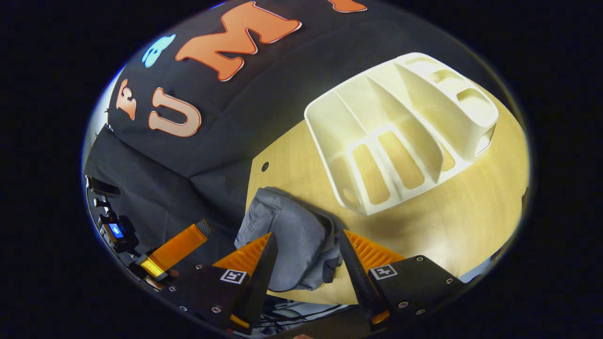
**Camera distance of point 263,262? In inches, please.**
3.4

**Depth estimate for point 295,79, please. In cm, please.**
42.6

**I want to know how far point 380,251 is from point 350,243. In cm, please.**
2.8

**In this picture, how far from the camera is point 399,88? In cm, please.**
22.5

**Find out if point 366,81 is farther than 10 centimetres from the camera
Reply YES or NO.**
YES

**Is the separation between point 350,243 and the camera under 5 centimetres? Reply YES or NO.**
NO

